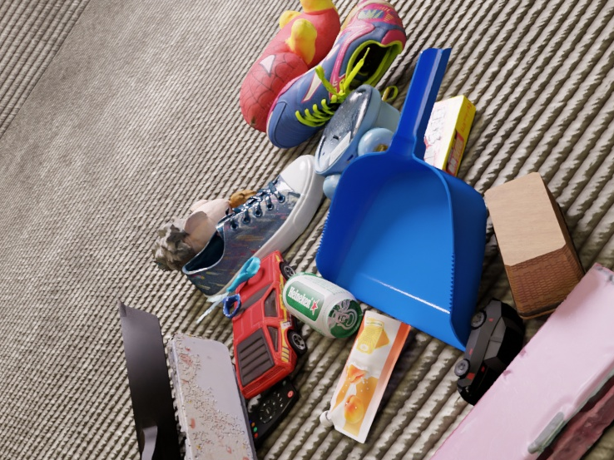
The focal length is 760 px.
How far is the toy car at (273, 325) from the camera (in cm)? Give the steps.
Endpoints: (261, 258), (288, 376)
Real span ≈ 14.1 cm
Span in the image = √((288 − 261)² + (376 − 258)²) = 121 px
Depth = focal length × real span ÷ span in the image = 760 × 14.1 ÷ 121 = 88.6 cm
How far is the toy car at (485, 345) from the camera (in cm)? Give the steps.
Endpoints: (519, 316), (458, 391)
Real span ≈ 8.2 cm
Span in the image = √((519 − 458)² + (391 − 316)²) = 97 px
Depth = focal length × real span ÷ span in the image = 760 × 8.2 ÷ 97 = 64.2 cm
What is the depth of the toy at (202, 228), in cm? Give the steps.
Endpoints: (163, 270), (250, 189)
Real span ≈ 16.2 cm
Span in the image = √((250 − 163)² + (270 − 189)²) = 119 px
Depth = focal length × real span ÷ span in the image = 760 × 16.2 ÷ 119 = 103.5 cm
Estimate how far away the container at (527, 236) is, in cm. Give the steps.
Endpoints: (512, 180), (555, 309)
Real span ≈ 11.4 cm
Span in the image = √((555 − 512)² + (309 − 180)²) = 136 px
Depth = focal length × real span ÷ span in the image = 760 × 11.4 ÷ 136 = 63.7 cm
